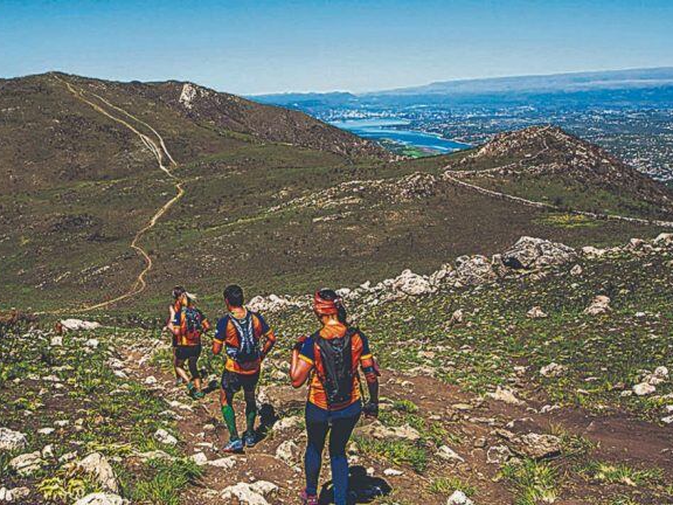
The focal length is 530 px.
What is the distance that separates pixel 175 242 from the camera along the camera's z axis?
68.4m

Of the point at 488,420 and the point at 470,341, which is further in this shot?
the point at 470,341

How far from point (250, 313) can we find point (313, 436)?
2.97m

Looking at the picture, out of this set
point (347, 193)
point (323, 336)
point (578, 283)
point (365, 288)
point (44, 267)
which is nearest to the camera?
point (323, 336)

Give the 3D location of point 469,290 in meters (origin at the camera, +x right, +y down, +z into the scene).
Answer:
(6.85, 1.97, 27.74)

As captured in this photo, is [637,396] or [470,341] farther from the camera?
[470,341]

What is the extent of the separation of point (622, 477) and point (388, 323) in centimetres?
1623

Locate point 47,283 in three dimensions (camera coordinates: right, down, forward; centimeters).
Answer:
(-3272, 350, 5934)

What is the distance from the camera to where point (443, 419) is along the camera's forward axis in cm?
1242

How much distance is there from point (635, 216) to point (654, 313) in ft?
162

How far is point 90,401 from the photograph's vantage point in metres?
11.8

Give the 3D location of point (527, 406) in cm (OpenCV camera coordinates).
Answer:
(485, 391, 1366)

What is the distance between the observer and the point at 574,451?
1030cm

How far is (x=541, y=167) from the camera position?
78.8 meters

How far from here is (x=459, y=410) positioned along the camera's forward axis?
13.1m

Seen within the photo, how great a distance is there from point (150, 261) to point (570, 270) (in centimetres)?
4933

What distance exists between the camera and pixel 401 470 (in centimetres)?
942

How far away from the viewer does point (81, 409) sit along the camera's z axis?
1102 centimetres

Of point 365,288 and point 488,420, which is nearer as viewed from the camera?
point 488,420

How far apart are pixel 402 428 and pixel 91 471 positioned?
598cm

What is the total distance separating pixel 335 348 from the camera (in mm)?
7393

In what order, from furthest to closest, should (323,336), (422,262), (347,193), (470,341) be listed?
1. (347,193)
2. (422,262)
3. (470,341)
4. (323,336)

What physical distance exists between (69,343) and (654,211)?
222ft
